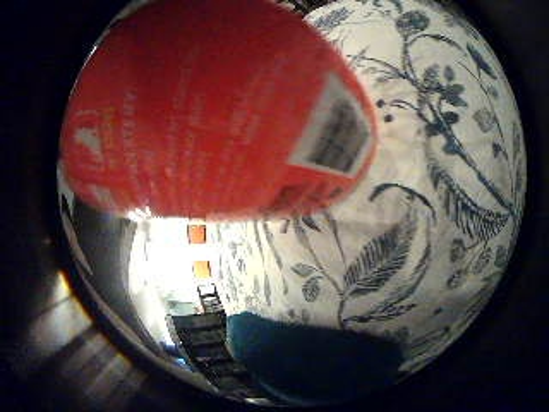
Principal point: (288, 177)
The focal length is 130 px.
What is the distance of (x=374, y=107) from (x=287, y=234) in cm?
12.7

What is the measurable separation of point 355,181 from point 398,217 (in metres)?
0.032

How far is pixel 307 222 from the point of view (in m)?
0.101

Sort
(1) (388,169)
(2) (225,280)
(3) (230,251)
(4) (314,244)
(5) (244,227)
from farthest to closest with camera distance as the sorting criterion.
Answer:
(2) (225,280) > (3) (230,251) > (5) (244,227) > (4) (314,244) > (1) (388,169)

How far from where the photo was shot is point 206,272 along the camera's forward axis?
280.2 cm

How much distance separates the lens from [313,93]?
0.028m

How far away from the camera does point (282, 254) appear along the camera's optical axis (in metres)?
0.117

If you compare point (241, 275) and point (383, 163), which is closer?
point (383, 163)

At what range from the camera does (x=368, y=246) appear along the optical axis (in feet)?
0.211

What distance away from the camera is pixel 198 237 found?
3352mm

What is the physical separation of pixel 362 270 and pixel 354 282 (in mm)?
12

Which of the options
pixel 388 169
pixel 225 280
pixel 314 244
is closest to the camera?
pixel 388 169

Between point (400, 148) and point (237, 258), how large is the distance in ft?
0.911

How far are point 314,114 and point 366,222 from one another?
7.0 cm

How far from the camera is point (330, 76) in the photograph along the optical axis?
28 mm

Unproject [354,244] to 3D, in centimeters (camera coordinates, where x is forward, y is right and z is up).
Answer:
(7.1, 4.0, -4.6)

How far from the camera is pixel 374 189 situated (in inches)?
2.67

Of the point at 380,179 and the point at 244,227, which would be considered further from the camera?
the point at 244,227

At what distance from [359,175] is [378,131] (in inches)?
1.26

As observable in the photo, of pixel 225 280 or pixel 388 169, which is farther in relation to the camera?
pixel 225 280

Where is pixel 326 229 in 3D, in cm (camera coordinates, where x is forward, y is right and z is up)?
(8.7, 2.5, -4.1)

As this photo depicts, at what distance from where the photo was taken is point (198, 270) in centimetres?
264.7

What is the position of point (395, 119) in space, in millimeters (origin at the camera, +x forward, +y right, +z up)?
(61, 62, 32)
